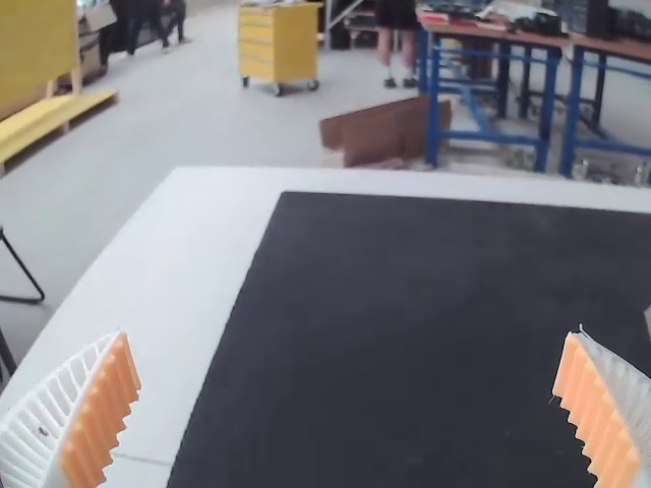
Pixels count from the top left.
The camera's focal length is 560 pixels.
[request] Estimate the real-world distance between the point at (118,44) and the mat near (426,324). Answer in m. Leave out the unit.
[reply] 7.16
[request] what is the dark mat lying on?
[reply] on the white tabletop
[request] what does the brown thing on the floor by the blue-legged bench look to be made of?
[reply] cardboard
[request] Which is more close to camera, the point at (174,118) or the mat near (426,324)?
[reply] mat near (426,324)
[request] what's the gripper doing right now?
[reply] The gripper is open over an apparently empty work surface, not holding anything.
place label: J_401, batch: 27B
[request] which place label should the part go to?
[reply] The part should go to J_401.
